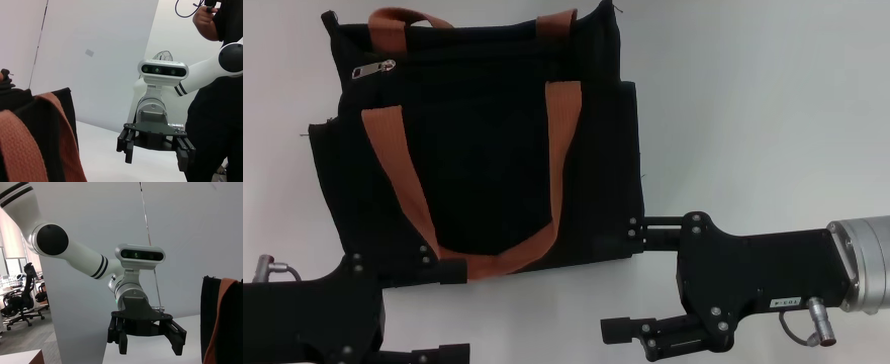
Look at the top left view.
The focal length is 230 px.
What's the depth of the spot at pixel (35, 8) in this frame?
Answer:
0.802 m
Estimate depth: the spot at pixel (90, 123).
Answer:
0.916 m
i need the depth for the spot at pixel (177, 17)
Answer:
2.458 m
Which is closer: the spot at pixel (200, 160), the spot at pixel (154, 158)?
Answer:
the spot at pixel (154, 158)
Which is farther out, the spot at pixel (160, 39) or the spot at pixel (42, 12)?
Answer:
the spot at pixel (160, 39)
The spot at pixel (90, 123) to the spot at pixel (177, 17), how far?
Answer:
1.934 m
